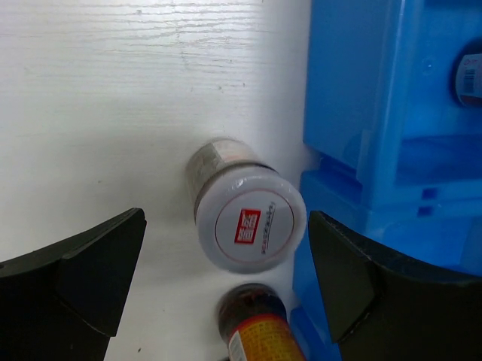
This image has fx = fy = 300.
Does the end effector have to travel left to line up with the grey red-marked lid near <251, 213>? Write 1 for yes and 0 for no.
0

